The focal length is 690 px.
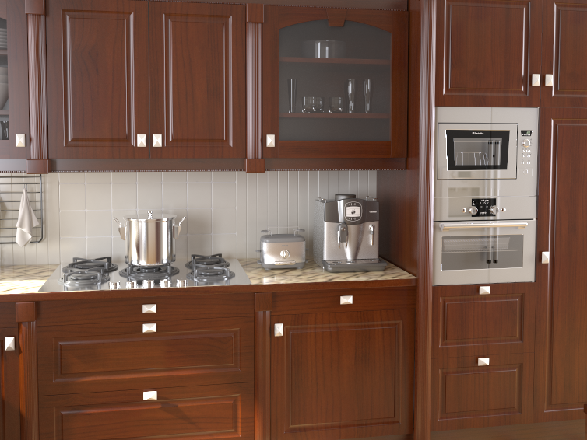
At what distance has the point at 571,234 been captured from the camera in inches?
119

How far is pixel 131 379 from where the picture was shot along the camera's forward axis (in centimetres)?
275

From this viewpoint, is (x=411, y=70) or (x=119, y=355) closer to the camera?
(x=119, y=355)

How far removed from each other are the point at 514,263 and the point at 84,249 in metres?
1.95

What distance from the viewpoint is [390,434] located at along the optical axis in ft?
9.78

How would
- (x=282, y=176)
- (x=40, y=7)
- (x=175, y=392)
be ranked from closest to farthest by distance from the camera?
(x=40, y=7) → (x=175, y=392) → (x=282, y=176)

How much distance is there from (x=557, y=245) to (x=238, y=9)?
171 centimetres

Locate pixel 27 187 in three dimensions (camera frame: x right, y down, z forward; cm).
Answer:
(-121, -15, 314)

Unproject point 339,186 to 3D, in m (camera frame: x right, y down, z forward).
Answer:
(0.23, -0.16, 3.41)

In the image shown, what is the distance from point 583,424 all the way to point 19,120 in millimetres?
2772

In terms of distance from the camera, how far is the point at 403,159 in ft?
9.82

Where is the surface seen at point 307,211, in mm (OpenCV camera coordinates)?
(71, -45, 3395)

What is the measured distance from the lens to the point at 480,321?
3.00 meters

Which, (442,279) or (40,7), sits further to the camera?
(442,279)

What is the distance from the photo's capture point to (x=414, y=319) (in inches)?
116

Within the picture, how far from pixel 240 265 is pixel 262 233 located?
0.88 feet

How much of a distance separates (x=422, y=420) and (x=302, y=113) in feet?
4.53

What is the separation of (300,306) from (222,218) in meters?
0.71

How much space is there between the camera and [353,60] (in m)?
2.89

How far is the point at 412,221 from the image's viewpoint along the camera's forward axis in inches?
116

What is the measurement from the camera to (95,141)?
8.98 ft

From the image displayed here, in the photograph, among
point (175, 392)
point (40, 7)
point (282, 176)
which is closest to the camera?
point (40, 7)

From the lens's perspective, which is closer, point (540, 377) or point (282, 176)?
point (540, 377)
